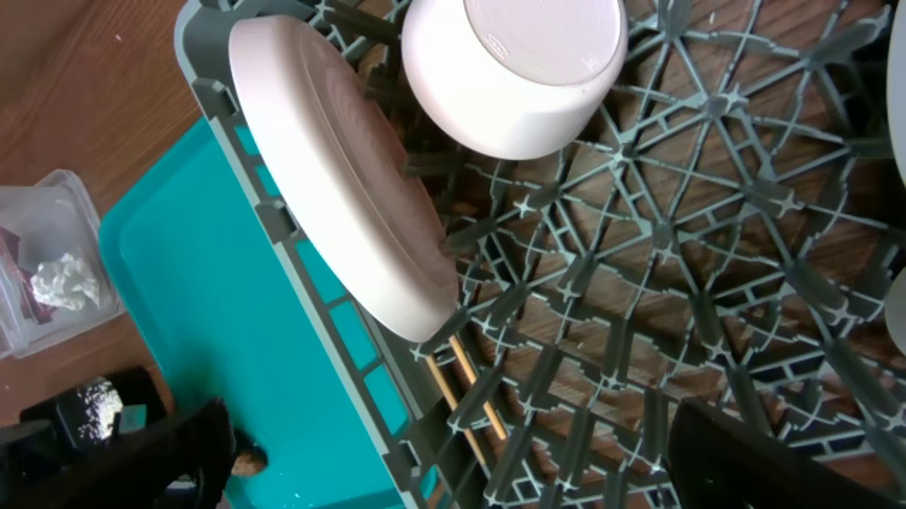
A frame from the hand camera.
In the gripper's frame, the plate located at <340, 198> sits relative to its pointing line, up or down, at 2.0 cm up.
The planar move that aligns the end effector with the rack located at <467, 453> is 1.4 cm right and 23.9 cm down.
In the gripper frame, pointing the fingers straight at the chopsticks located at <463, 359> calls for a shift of 1.0 cm right and 14.9 cm down.
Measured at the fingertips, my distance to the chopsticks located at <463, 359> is 26.1 cm.
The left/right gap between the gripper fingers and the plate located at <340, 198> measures 4.0 cm left.
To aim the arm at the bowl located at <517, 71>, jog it 3.0 cm right and 6.0 cm up.
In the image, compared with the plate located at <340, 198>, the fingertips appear lower.
